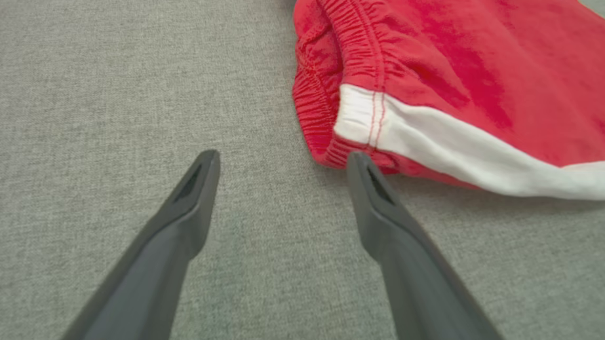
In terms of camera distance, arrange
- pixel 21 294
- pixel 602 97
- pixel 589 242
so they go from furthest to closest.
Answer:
1. pixel 602 97
2. pixel 589 242
3. pixel 21 294

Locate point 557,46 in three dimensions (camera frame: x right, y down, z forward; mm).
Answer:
(162, -79, 207)

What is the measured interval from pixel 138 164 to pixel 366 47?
4.48 inches

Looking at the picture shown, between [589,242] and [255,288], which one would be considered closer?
[255,288]

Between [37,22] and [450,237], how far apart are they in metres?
0.266

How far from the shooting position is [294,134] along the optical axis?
0.520ft

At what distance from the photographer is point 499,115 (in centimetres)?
15.9

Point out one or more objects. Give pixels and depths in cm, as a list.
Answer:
- garment [478,69]: 16.7 cm

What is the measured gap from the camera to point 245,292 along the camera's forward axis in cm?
12.3

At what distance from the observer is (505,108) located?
0.525 feet

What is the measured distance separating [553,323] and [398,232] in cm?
11.2

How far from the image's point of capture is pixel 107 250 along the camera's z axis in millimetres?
120

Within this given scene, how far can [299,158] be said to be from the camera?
15.3 cm

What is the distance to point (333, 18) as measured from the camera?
0.498 ft

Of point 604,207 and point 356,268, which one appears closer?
point 356,268

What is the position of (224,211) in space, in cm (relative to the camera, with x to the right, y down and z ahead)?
(-3.3, 1.8, 13.5)

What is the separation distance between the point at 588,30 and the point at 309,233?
0.230 meters

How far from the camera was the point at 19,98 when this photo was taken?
0.481ft
